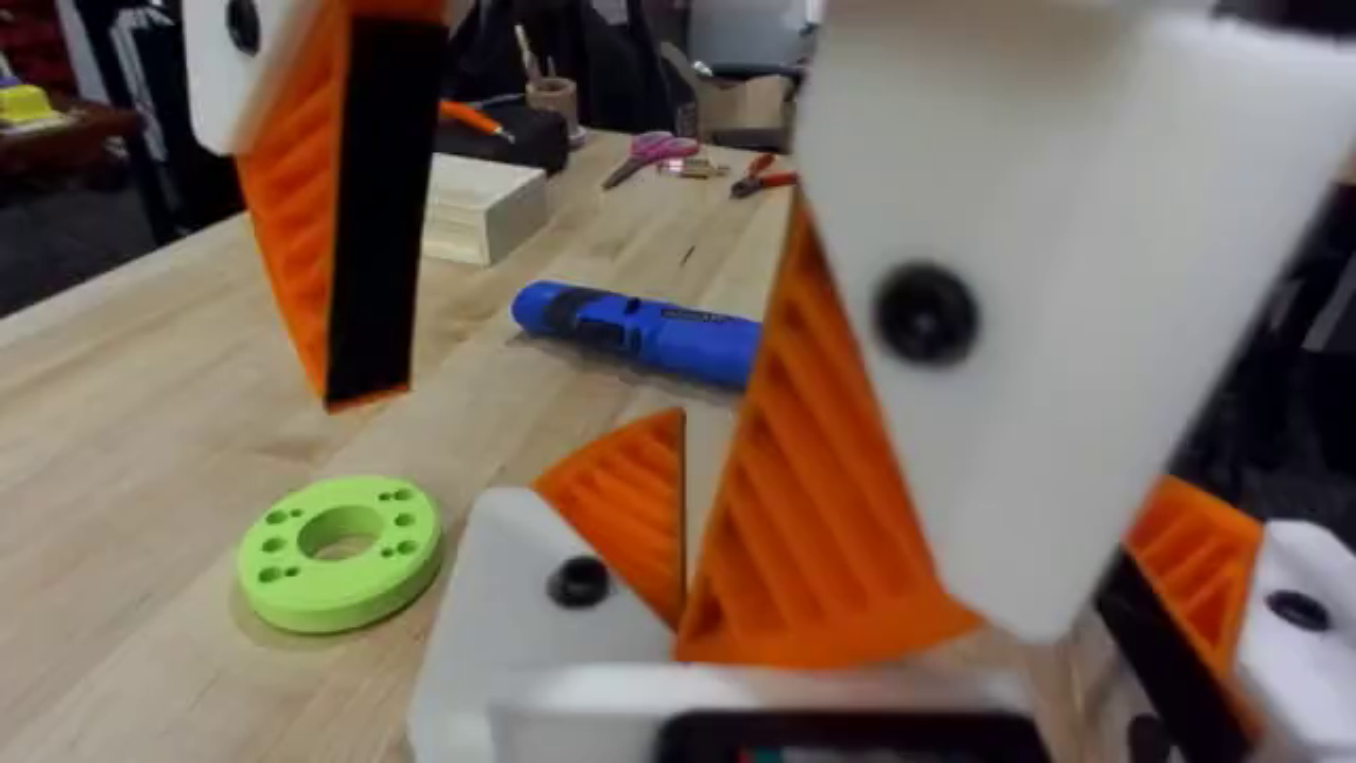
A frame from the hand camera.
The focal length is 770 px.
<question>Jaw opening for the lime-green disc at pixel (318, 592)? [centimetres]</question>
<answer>8.8 centimetres</answer>
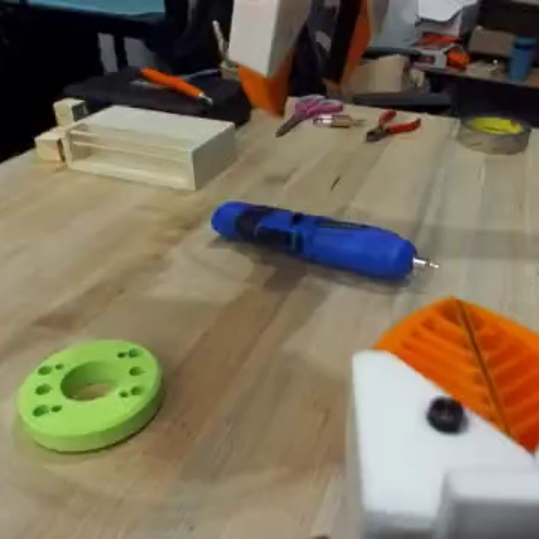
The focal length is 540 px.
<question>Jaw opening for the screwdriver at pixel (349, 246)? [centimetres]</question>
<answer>4.2 centimetres</answer>
